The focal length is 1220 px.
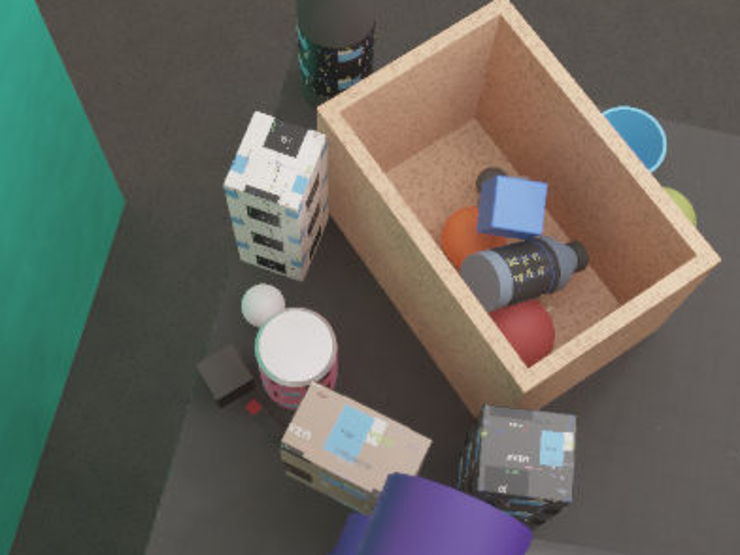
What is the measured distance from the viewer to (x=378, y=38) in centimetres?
213.6

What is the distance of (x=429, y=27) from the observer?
2145mm

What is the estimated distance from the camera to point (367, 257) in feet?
4.00

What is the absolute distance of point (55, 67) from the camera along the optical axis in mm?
1533

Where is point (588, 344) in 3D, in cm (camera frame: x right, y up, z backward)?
(17.5, -5.3, -99.6)

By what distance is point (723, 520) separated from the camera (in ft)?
3.86

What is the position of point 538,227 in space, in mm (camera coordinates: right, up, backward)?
(151, 45, -1102)

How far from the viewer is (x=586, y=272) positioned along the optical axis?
1.24 metres

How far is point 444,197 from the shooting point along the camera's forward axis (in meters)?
1.26

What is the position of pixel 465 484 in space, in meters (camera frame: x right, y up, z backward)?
(0.084, -0.182, -1.092)

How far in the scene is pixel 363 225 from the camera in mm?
1152

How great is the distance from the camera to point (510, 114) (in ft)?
3.94

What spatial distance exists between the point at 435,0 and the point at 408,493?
1584 millimetres
